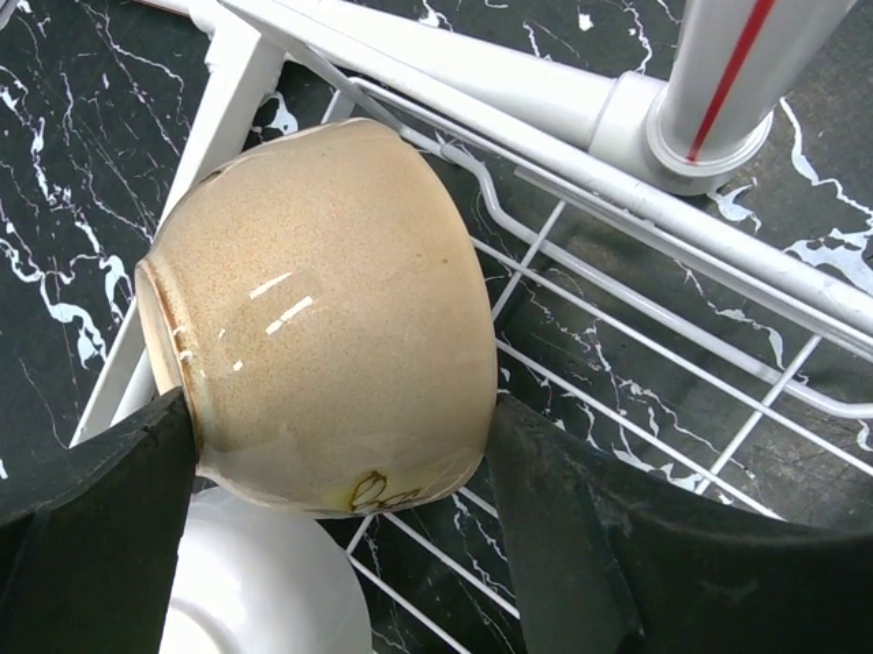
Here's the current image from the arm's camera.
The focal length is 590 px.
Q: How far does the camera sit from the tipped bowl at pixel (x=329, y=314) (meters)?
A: 0.117 m, roughly.
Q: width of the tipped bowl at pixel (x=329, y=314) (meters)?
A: 0.079 m or so.
